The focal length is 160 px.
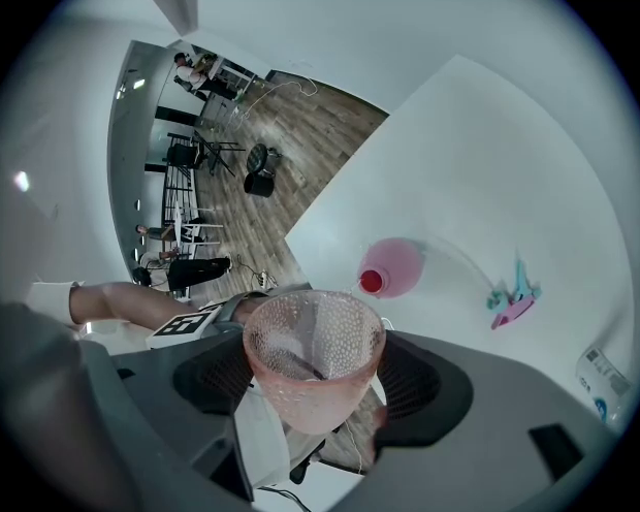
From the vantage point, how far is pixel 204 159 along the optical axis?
2.69m

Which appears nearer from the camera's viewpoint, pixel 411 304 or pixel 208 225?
pixel 411 304

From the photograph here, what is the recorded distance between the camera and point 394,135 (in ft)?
0.76

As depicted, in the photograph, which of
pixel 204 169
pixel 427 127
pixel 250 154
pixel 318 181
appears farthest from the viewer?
pixel 204 169

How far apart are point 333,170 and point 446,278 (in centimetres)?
124.3

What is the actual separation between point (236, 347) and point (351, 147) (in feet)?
4.61

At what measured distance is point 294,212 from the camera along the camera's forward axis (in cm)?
148.6

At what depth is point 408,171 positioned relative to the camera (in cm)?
23.0

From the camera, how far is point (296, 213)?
1.47m

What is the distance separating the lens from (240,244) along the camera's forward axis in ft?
7.13

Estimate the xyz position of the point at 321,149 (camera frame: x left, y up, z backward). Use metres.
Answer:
(-0.018, 0.965, -1.253)

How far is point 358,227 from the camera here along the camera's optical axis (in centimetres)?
29.7

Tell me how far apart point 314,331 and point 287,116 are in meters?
2.23

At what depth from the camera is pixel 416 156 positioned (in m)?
0.22

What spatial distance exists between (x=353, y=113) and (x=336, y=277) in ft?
4.78

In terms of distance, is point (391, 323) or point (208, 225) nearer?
point (391, 323)

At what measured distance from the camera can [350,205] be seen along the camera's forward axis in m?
0.30

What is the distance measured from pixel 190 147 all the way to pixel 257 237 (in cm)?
282.1

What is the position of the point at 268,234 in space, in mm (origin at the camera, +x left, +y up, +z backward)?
(589, 245, -1745)

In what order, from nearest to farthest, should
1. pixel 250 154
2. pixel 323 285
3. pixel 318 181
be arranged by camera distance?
pixel 323 285, pixel 318 181, pixel 250 154

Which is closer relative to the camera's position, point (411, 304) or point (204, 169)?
point (411, 304)

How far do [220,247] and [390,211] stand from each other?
3.15 m

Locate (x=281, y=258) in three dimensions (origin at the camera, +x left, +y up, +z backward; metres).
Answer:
(0.414, -0.028, -1.643)
